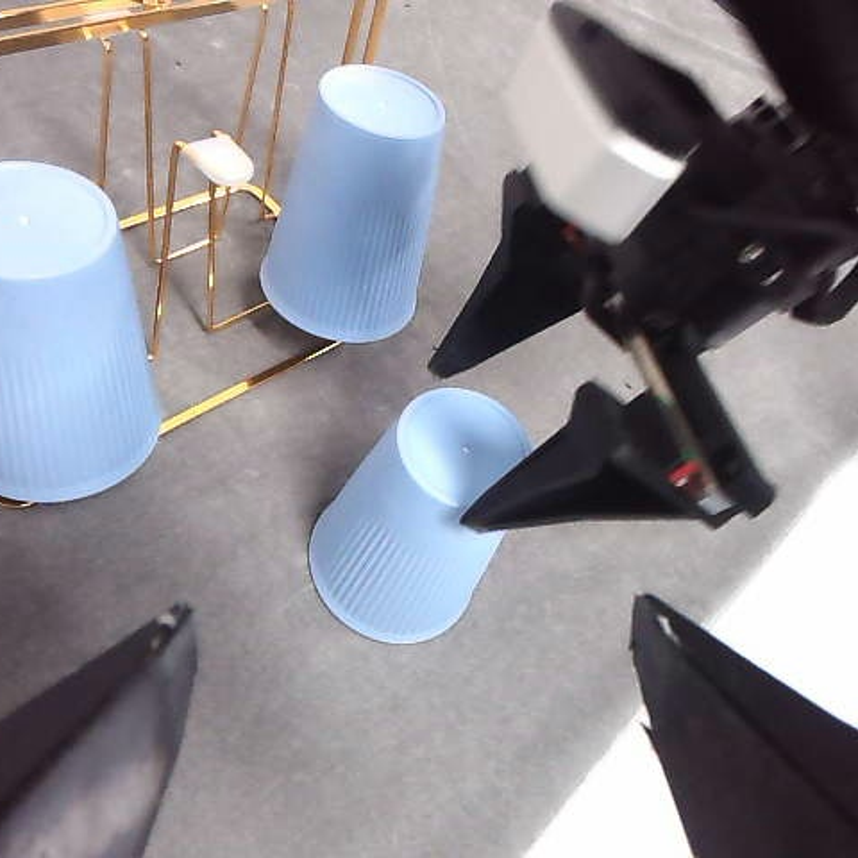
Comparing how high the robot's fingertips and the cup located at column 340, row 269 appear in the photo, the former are lower.
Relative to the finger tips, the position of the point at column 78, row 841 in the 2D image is lower.
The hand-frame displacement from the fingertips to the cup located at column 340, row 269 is 3.6 cm to the left, 0.9 cm up and 27.3 cm forward.
